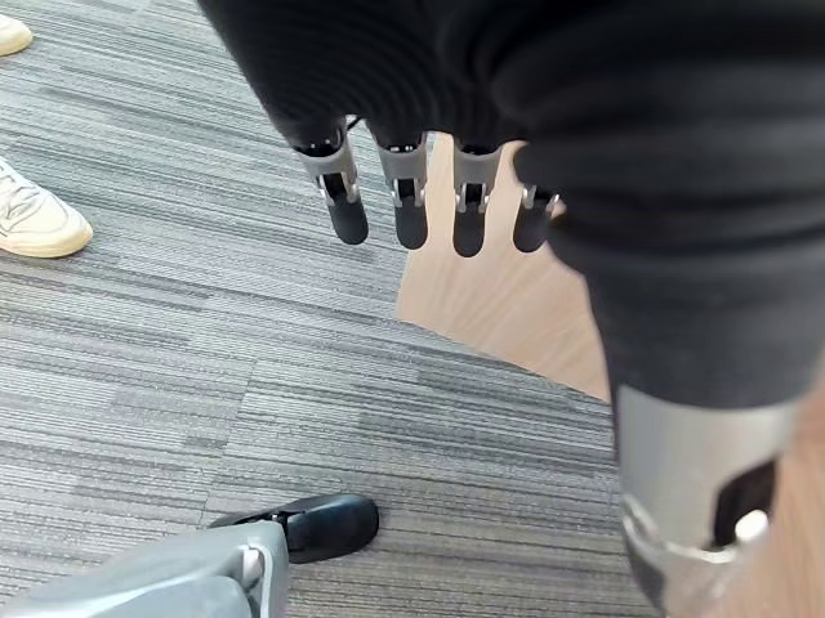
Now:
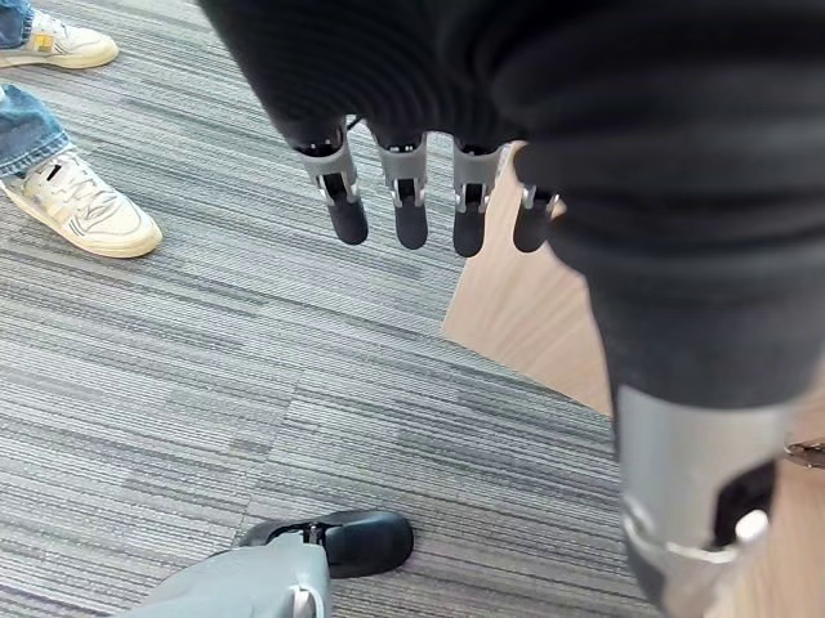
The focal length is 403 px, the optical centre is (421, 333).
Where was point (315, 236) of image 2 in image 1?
[260, 223]
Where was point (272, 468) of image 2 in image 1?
[229, 462]
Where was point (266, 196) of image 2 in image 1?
[204, 184]
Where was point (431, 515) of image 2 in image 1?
[396, 493]
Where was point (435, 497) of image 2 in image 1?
[399, 476]
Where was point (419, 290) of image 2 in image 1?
[373, 273]
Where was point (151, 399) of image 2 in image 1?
[94, 403]
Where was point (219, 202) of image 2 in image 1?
[154, 193]
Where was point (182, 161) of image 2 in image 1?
[110, 151]
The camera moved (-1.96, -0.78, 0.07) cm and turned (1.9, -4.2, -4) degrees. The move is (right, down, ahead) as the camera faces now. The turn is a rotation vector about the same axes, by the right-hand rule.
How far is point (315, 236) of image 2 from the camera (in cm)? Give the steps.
Match in image 1: (260, 223)
Lens distortion: small
Without the rotation = (260, 223) rotated by (-1.9, 4.2, 4) degrees = (302, 230)
Shift in x = 302 − 315 = -13 px
Pixels from centre = 302 − 421 = -119 px
Depth = (focal length × move right − pixels from centre × move ahead) ÷ shift = (403 × (-1.96) − (-119) × 0.07) ÷ (-13) = (-789.88 − (-8.33)) ÷ (-13) = -781.55 ÷ (-13) = 60.1 cm
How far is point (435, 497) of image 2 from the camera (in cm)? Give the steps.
Match in image 1: (399, 476)
Lens distortion: small
Without the rotation = (399, 476) rotated by (-1.9, 4.2, 4) degrees = (418, 490)
Shift in x = 418 − 435 = -17 px
Pixels from centre = 418 − 421 = -3 px
Depth = (focal length × move right − pixels from centre × move ahead) ÷ shift = (403 × (-1.96) − (-3) × 0.07) ÷ (-17) = (-789.88 − (-0.21)) ÷ (-17) = -789.67 ÷ (-17) = 46.5 cm
